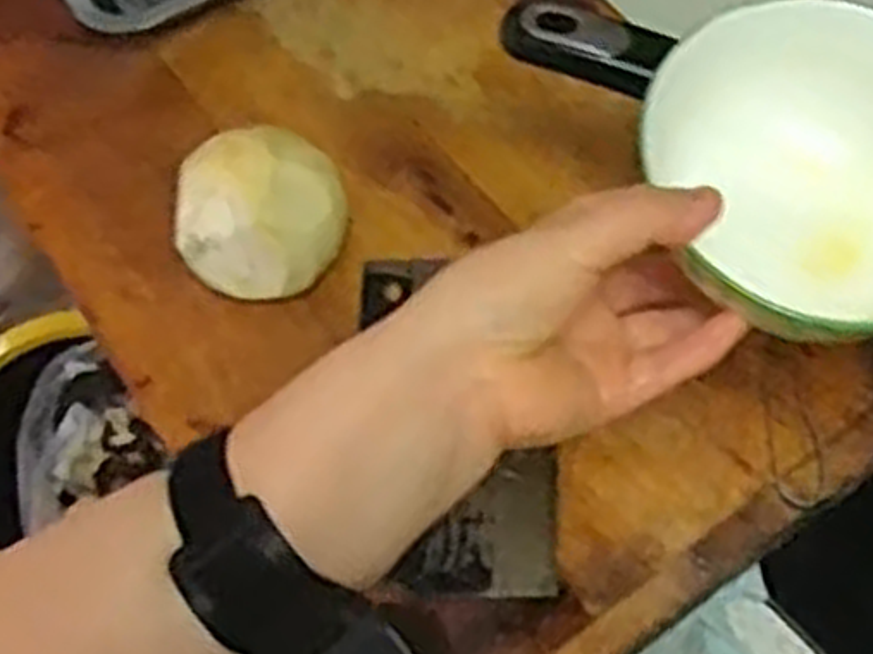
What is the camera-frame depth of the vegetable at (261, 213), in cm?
68.2
